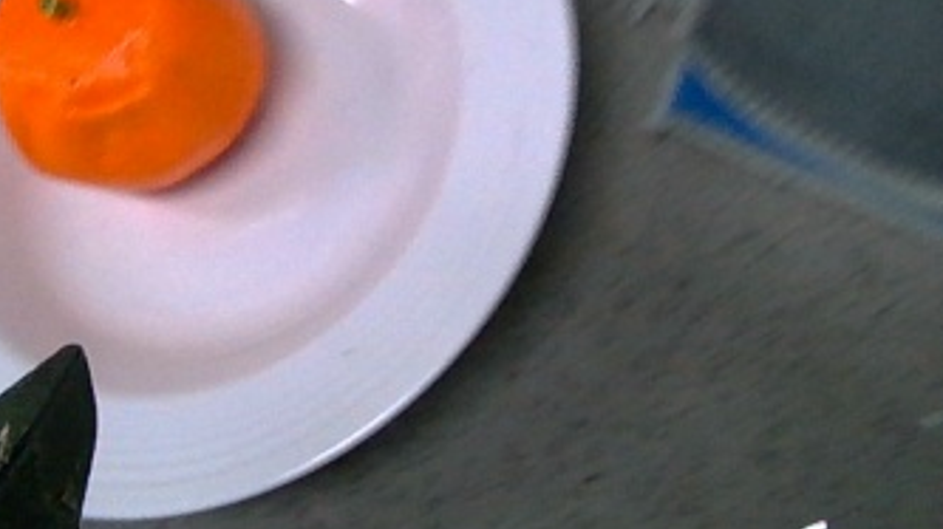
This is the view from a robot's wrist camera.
(1) How far forward must the end effector still travel before its fingertips draw even with the plate seen at <261, 309>?
(a) 16.7 centimeters (b) 9.5 centimeters
Solution: (a) 16.7 centimeters
(2) Is the orange seen at <123, 46> right of the gripper or left of it?
(a) right (b) left
Solution: (b) left
(3) Looking at the image, is the plate seen at <261, 309> situated on the gripper's left or right?
(a) left (b) right
Solution: (a) left
(4) How much farther forward along the tool axis is the orange seen at <123, 46> than the fingertips?
(a) 13.4 centimeters (b) 19.1 centimeters
Solution: (b) 19.1 centimeters
